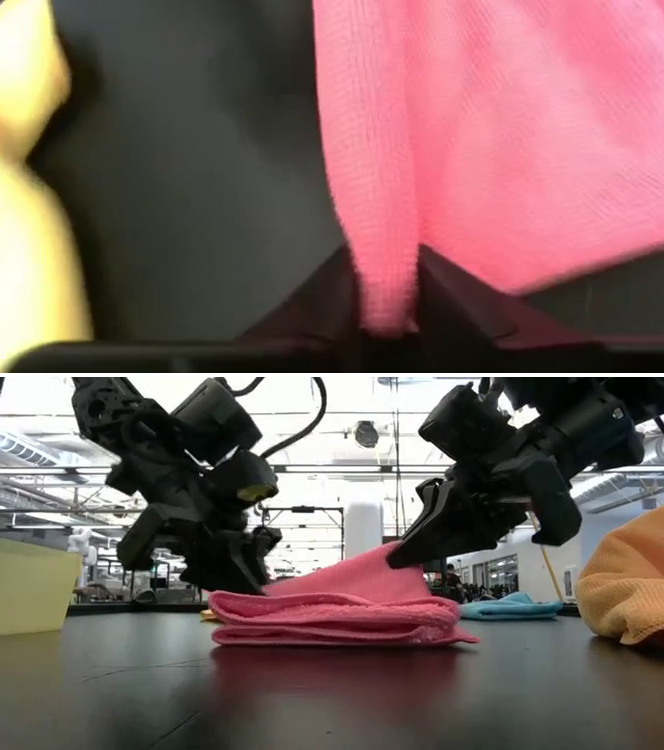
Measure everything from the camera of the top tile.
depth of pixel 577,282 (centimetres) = 11.2
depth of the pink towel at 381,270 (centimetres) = 8.9
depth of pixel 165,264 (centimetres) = 13.6
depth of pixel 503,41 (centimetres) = 13.2
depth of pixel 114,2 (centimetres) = 20.2
